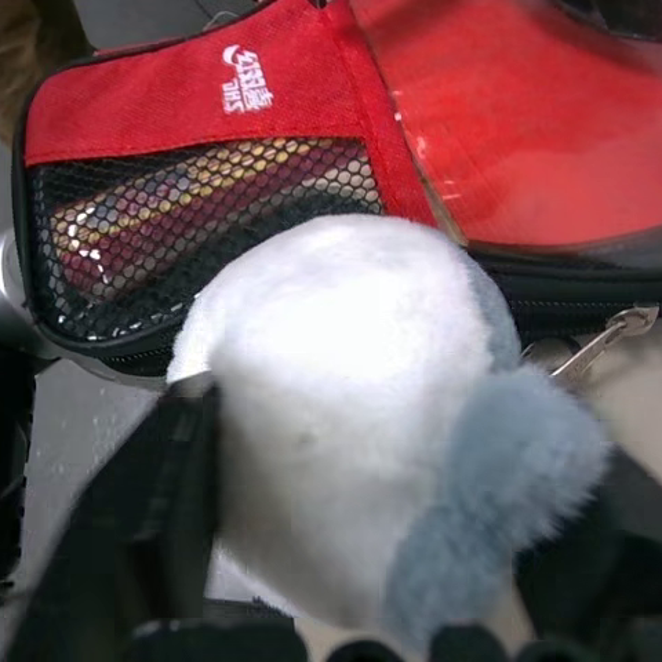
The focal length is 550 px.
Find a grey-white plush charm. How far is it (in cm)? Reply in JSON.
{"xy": [396, 455], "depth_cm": 7.4}
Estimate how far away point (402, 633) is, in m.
0.071
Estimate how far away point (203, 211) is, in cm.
17.8
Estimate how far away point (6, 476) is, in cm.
25.3
